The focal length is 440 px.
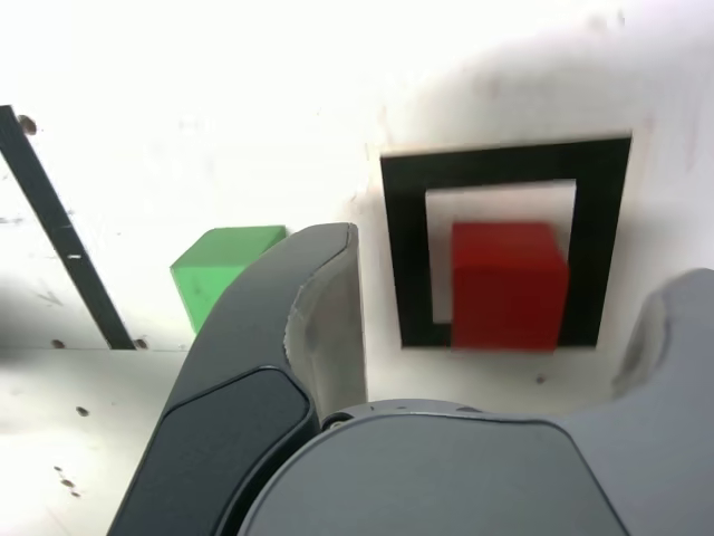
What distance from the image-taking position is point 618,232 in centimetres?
18.5

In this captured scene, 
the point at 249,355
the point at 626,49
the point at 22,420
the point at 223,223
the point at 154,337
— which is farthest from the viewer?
the point at 22,420

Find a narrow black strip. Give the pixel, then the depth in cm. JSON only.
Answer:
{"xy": [55, 225], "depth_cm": 23.6}

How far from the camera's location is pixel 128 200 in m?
0.22

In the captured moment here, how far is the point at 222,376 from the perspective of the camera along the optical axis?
0.07 meters

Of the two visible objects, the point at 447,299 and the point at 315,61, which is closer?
the point at 315,61

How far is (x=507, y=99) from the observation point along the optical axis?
0.17 meters

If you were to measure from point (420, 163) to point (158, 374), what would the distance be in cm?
21.9

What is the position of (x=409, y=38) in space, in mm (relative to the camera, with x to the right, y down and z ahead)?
(21, -85, 161)

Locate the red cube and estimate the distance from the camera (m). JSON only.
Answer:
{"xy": [509, 285], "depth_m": 0.161}

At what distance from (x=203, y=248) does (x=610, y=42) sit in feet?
0.59

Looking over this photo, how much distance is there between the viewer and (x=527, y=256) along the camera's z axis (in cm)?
16.4

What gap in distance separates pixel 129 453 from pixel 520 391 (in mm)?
298

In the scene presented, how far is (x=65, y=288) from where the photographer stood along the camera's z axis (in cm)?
25.9

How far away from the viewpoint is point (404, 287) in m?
0.22

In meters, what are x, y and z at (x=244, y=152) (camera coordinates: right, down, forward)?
(-0.049, -0.052, 0.195)

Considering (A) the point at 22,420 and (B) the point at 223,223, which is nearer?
(B) the point at 223,223

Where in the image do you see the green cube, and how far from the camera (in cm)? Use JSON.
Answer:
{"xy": [224, 268], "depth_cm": 18.1}

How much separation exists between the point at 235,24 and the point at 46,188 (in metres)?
0.14

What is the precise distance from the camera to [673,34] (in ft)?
0.48
